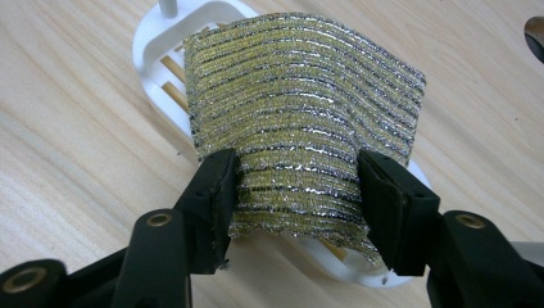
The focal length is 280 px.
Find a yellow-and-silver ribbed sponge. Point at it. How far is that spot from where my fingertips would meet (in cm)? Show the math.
Where the fingertips would meet: pixel (293, 170), depth ≈ 11.2 cm
Yellow-and-silver ribbed sponge: pixel (303, 95), depth ≈ 9.3 cm
Forward = object depth − fingertip depth = 9.3 − 11.2 = -1.9 cm
Right of the fingertips ≈ 0.2 cm
Down from the fingertips ≈ -2.6 cm
Straight-line distance = √(forward² + right² + down²) = √((-1.9)² + 0.2² + (-2.6)²) = 3.2 cm
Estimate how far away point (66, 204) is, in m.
0.12
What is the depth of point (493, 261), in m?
0.05
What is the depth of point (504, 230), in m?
0.16
